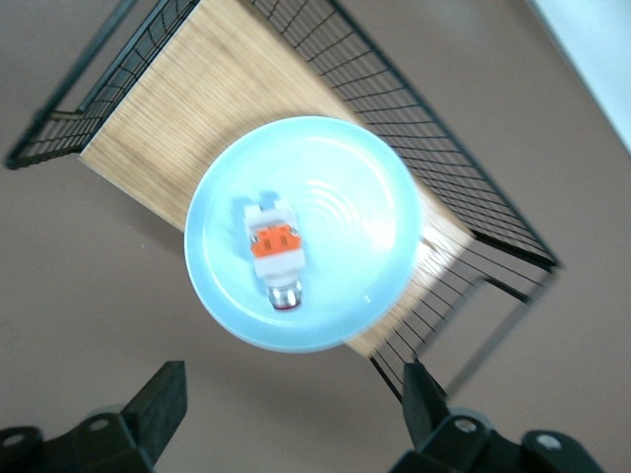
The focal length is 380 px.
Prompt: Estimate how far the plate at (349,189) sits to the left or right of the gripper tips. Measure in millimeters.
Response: I'd say 35 mm right.

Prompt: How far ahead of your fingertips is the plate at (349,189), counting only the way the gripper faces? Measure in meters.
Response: Close to 0.150 m.

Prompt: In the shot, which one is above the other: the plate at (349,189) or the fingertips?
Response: The plate at (349,189) appears above the fingertips in the shot.

